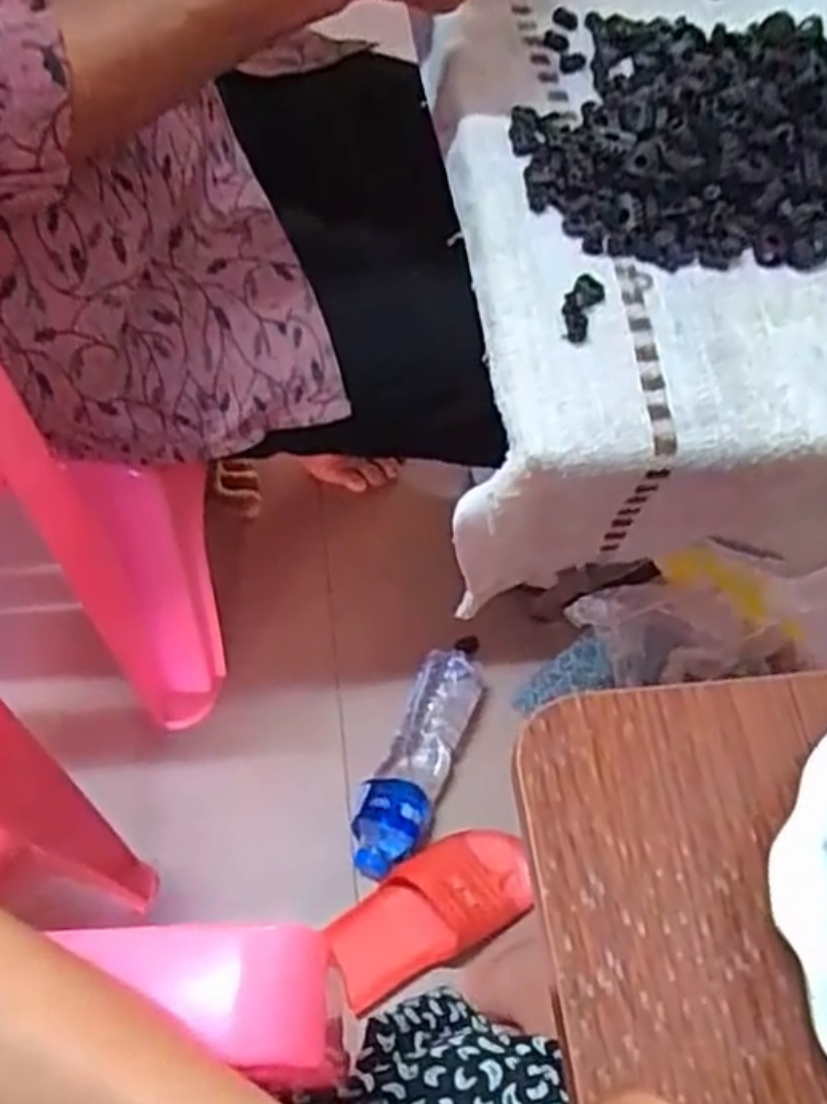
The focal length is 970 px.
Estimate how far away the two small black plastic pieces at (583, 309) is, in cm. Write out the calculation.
Endpoints: (594, 277), (566, 339)
Actual size ~ 3.3 cm
Size in pixels = sqrt((594 - 566)**2 + (339 - 277)**2) = 68 px
Distance = focal length * actual size / size in pixels = 970 * 3.3 / 68 = 47.1 cm
